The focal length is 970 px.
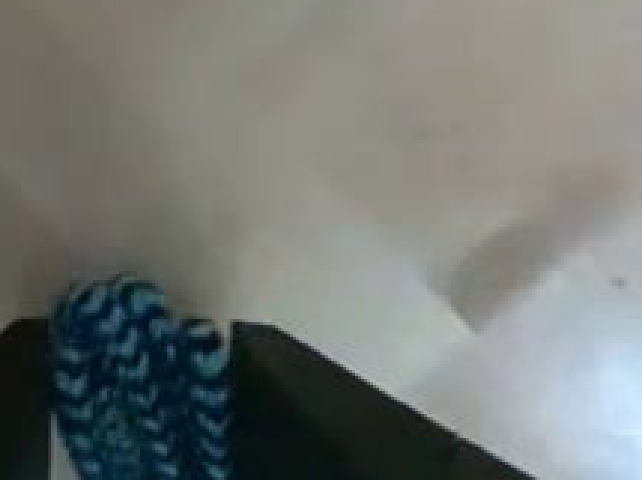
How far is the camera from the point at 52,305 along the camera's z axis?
0.347 feet

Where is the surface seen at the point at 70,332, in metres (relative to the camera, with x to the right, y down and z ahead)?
(-0.027, 0.010, 0.101)

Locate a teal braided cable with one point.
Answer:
(141, 466)

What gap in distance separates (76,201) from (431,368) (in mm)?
49

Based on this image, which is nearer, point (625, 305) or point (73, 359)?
point (73, 359)

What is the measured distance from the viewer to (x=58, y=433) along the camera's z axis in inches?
4.10

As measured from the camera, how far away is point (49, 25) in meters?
0.093

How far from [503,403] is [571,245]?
0.072 feet

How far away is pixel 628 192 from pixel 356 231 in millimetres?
32

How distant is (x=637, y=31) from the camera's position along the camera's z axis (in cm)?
11.4

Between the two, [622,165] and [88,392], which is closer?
[88,392]

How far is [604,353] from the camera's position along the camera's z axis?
13.2cm

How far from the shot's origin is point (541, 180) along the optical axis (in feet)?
0.389

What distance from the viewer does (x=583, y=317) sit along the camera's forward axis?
0.422 ft

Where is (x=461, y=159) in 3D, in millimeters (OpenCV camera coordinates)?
(15, -9, 114)

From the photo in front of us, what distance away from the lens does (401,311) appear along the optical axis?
120 millimetres
